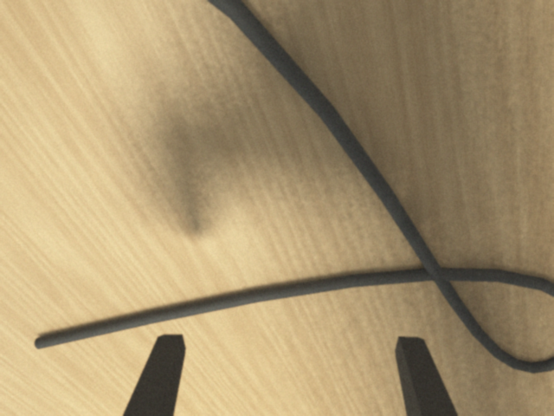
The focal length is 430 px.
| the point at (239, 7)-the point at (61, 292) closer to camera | the point at (239, 7) |
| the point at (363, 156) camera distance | 12.1 cm |
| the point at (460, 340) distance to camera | 18.1 cm |
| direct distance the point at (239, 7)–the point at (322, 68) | 2.6 cm |
